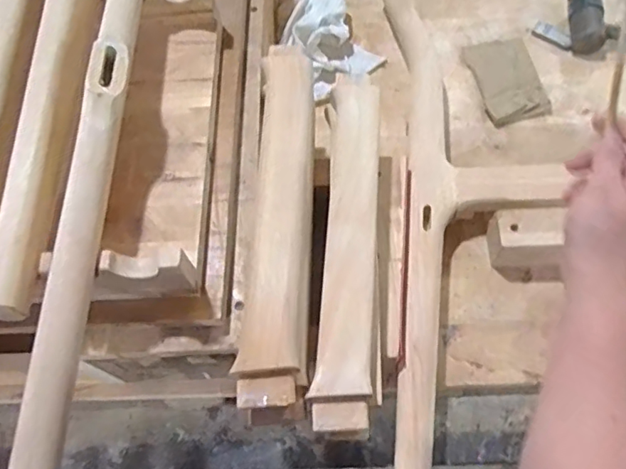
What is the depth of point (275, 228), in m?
0.513
